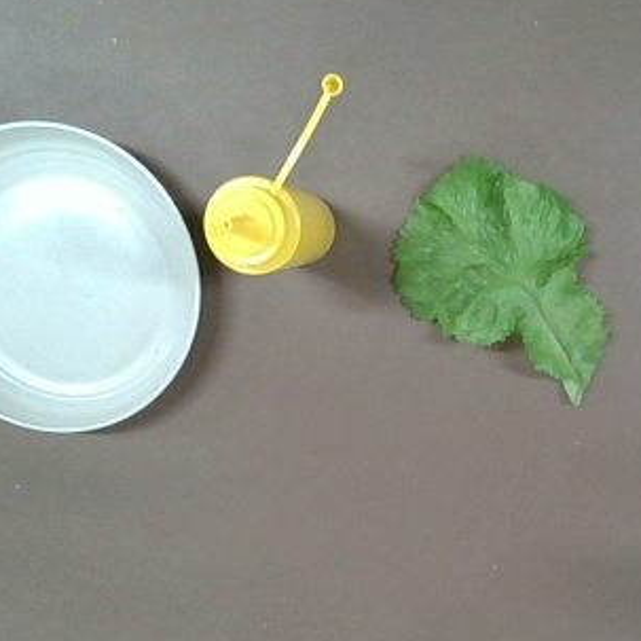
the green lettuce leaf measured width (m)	0.143
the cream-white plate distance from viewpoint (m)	0.539
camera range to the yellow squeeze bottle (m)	0.388
